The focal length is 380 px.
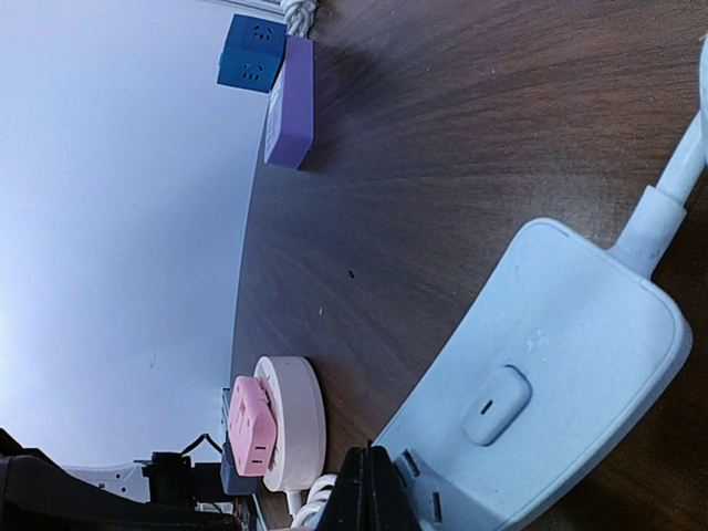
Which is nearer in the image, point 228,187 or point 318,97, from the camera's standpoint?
point 318,97

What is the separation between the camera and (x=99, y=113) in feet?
1.60

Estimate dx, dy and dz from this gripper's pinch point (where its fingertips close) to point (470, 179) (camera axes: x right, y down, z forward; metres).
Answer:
(0.039, -0.085, 0.040)

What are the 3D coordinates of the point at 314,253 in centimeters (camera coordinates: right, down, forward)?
(-3.2, -0.7, 26.9)

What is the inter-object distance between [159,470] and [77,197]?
0.44 m

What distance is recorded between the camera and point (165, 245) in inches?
22.51

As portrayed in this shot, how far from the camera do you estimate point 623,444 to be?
0.07 meters

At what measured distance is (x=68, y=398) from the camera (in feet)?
1.72

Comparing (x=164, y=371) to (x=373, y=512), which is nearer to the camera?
(x=373, y=512)

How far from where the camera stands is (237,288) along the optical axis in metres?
0.63

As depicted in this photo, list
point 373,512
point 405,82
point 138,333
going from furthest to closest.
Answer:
point 138,333 > point 405,82 > point 373,512

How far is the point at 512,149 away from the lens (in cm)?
11.4

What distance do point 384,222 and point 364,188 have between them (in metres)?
0.03

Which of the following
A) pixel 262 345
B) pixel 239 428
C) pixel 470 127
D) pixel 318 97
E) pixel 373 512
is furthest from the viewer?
pixel 262 345

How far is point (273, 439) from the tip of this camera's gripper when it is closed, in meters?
0.15

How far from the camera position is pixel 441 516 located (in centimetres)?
7.0

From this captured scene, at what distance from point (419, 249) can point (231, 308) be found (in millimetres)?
544

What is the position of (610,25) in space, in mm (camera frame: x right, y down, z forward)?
(74, -70, 78)

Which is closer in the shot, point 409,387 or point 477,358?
point 477,358

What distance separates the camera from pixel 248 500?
1.313 ft

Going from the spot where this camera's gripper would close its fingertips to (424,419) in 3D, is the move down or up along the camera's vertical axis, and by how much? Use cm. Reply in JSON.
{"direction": "up", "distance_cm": 1.8}

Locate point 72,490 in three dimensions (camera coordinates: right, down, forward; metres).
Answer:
(-0.089, 0.070, 0.077)

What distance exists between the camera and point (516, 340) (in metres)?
0.06

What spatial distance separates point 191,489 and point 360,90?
0.52 m

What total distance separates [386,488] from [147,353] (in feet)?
2.13

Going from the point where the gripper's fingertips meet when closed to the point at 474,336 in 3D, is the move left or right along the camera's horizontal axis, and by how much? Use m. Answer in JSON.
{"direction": "right", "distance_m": 0.022}

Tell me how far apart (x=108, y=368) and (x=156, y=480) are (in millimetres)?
270
